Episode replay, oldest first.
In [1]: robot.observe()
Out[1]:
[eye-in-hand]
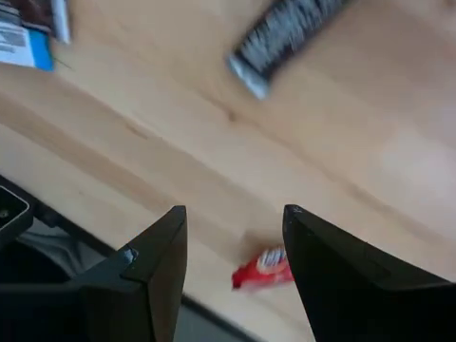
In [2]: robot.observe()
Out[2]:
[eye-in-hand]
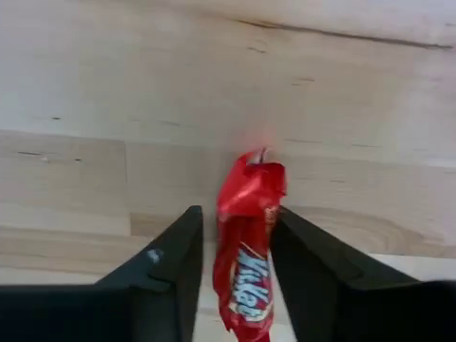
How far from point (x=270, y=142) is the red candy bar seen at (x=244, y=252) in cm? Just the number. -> 3.7
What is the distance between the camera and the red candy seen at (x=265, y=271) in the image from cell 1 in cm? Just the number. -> 22.0
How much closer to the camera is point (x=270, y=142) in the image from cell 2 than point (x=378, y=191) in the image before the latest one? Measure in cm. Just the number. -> 8.5
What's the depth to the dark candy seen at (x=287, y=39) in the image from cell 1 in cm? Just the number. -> 15.5
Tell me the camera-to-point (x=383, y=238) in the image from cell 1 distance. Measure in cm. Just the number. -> 20.3
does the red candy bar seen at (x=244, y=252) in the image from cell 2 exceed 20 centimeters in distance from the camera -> Nope
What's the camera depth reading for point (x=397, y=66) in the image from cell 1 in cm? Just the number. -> 15.6
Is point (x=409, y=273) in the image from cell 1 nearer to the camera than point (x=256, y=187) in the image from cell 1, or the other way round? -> point (x=409, y=273) in the image from cell 1
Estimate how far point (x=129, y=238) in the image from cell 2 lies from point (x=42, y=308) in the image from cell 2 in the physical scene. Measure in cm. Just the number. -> 9.8
